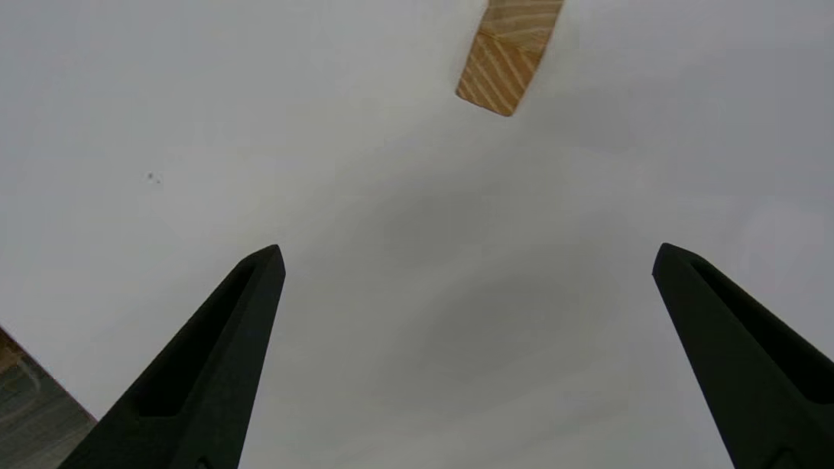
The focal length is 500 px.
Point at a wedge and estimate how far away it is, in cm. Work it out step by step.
Position in the image: (508, 54)
Edges: (474, 34), (540, 61)
Size in pixels = √((540 − 474)² + (61 − 34)²) = 71 px
True size ≈ 2.5 cm
Distance from the camera = focal length × true size / size in pixels = 500 × 2.5 / 71 = 17.6 cm
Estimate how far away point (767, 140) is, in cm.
19.5
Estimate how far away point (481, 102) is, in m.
0.198
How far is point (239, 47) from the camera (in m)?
0.201
